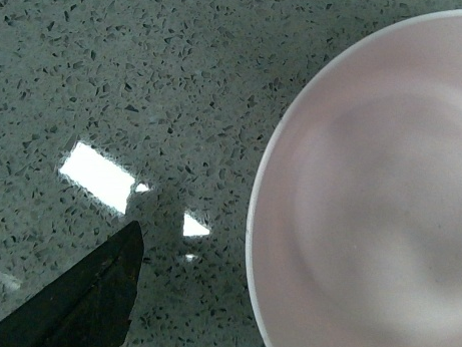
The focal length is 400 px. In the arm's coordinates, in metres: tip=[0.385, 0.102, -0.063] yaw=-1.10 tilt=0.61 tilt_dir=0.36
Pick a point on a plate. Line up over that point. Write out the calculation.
Plate: at (445, 122)
Spot straight below the gripper: (282, 218)
Error right in the image ≈ 0.057 m
Error up in the image ≈ 0.034 m
Image right, in the arm's axes = (cos(yaw), sin(yaw)) = (cos(-1.10), sin(-1.10)) = (0.454, -0.891)
Image up, in the arm's axes = (-sin(yaw), cos(yaw)) = (0.891, 0.454)
Move = error right · image right + error up · image up = 0.057 · (0.454, -0.891) + 0.034 · (0.891, 0.454) = (0.056, -0.035) m
Goal = tip + move = (0.385, 0.102) + (0.056, -0.035) = (0.441, 0.067) m
Length of the move = √(0.056² + (-0.035)²) = 0.066 m
Already lined up (within 0.02 m)? 0.066 ≥ 0.02, so no
